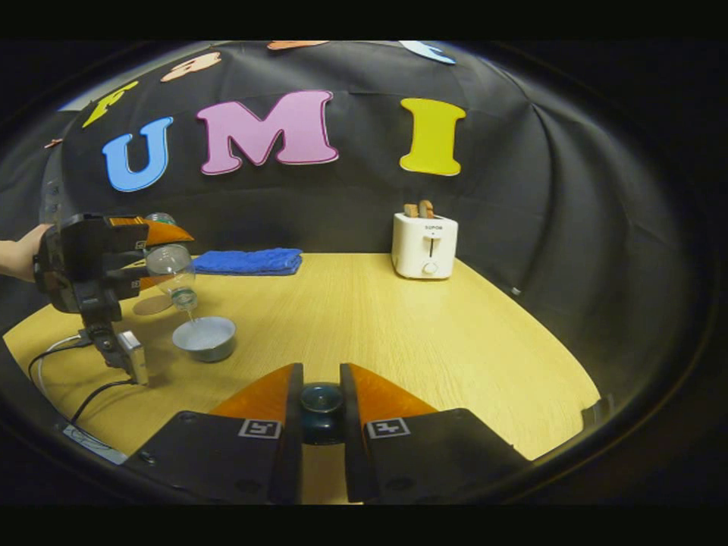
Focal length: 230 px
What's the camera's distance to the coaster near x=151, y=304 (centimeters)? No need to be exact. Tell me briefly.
Somewhere near 31 centimeters.
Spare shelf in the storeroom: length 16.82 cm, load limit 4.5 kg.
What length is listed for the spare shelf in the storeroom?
16.82 cm
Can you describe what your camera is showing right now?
A wooden table against a black cloth backdrop with colorful letters holds a white toaster with bread in it, a folded blue cloth and a bowl, while a hand-held gripper on the left holds a clear container over the bowl and another gripper is in the foreground.
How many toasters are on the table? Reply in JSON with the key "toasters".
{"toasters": 1}
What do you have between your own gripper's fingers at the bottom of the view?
A small, dark teal, rounded object that looks like glass is between the fingers.
